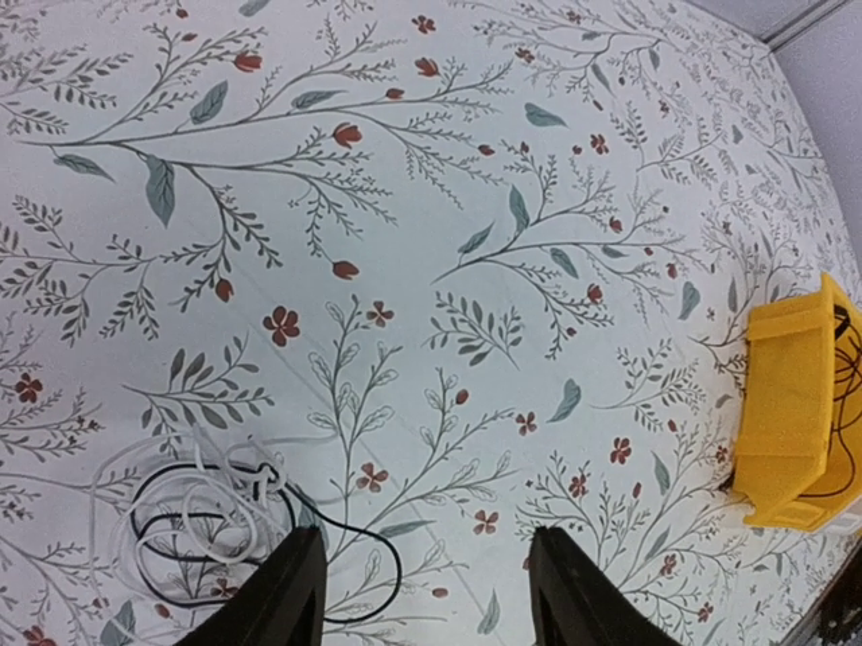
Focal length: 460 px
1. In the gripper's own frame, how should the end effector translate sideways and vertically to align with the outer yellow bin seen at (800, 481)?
Right: 23.5 centimeters and down: 9.7 centimeters
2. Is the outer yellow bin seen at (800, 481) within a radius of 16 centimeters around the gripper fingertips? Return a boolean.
False
